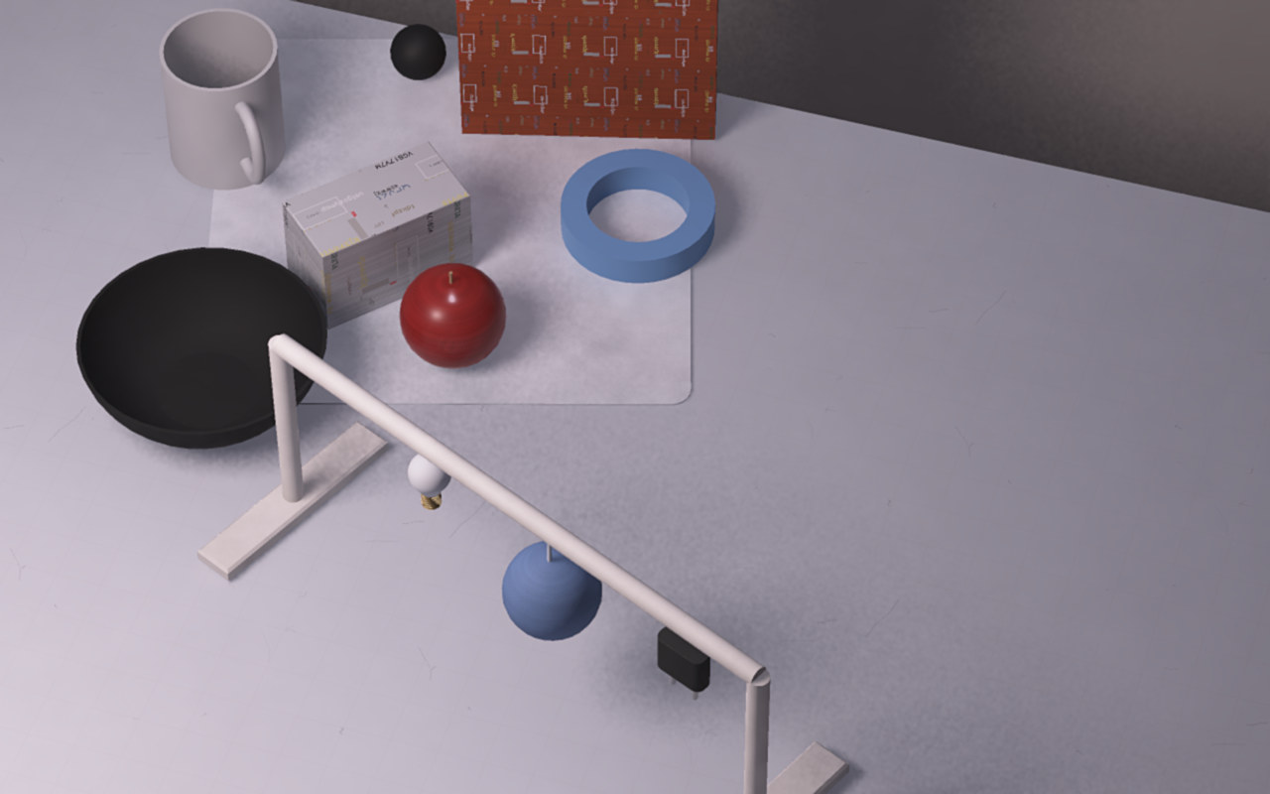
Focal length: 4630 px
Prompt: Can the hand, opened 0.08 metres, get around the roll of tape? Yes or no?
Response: no

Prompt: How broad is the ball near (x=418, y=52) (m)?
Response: About 0.04 metres.

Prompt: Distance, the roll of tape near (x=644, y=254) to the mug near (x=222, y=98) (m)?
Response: approx 0.33 metres

